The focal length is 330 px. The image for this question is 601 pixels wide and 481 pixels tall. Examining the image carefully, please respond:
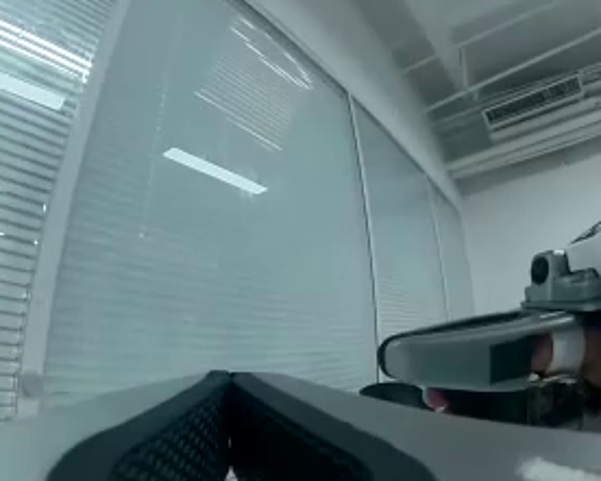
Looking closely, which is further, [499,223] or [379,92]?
[499,223]

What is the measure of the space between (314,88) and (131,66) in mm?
848

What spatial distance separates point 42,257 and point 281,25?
124.0 cm

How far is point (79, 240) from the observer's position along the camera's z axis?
45.8 cm

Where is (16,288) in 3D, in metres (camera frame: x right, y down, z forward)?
(-0.403, 0.078, 0.361)

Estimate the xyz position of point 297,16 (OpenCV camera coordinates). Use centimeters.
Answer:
(2.7, -102.7, 133.9)

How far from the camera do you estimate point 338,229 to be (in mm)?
1163

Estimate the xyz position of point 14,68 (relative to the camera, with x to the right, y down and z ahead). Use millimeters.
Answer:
(-492, -309, 393)

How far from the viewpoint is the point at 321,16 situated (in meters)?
1.584

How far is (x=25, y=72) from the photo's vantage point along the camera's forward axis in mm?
410

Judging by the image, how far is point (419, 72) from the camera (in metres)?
2.867

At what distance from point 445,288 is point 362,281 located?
1.241m

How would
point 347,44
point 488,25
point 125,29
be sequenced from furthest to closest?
point 488,25
point 347,44
point 125,29

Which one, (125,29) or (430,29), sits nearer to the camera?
(125,29)

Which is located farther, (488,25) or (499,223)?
(499,223)

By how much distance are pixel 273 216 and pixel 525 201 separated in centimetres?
320.8

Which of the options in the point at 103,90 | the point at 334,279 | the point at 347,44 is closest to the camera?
the point at 103,90

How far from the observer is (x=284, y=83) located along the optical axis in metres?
1.111

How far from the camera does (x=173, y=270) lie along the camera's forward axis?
0.601m

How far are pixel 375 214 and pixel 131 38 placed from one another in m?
1.159

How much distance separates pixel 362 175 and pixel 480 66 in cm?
228.9

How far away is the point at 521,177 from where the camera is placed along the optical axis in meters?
3.174

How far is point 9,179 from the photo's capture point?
0.375 meters
